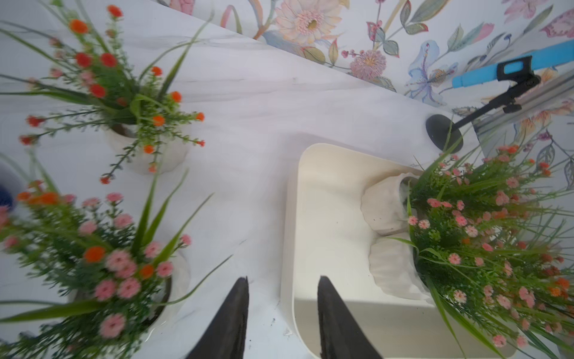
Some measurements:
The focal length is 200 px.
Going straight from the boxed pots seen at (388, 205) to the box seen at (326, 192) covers 10.2 centimeters.
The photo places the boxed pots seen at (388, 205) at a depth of 32.3 centimeters.
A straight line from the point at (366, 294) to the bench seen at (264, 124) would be 32.5 centimeters long.
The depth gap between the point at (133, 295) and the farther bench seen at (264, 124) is 25.2 centimeters.
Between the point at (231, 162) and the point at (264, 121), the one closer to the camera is the point at (231, 162).
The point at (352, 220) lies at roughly 36.5 centimeters from the camera.
